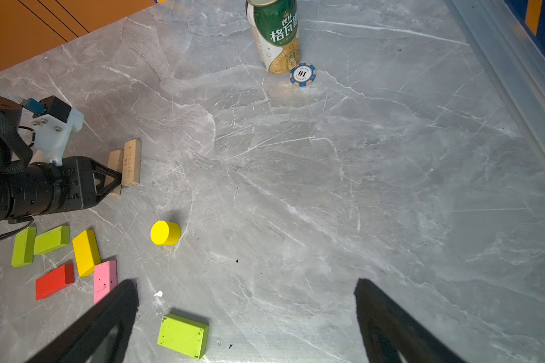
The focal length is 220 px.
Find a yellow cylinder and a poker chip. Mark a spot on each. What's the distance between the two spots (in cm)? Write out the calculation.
Yellow cylinder: pixel (165, 231), depth ~ 30.4 cm
Poker chip: pixel (303, 73), depth ~ 34.9 cm
Difference in the image plane ~ 29.8 cm
Depth difference = 34.9 - 30.4 = 4.5 cm
Distance = sqrt(difference in the image plane**2 + depth difference**2) = sqrt(29.8**2 + 4.5**2) = 30.1 cm
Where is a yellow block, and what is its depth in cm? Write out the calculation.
Position in the image: (84, 243)
Opposite edges: (82, 232), (91, 273)
Apparent size = sqrt((91 - 82)**2 + (273 - 232)**2) = 42 px
Physical size ~ 6.5 cm
Distance = focal length * physical size / apparent size = 220 * 6.5 / 42 = 34.0 cm
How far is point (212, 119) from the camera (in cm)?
37.7
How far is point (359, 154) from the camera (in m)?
0.291
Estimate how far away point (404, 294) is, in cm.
23.5
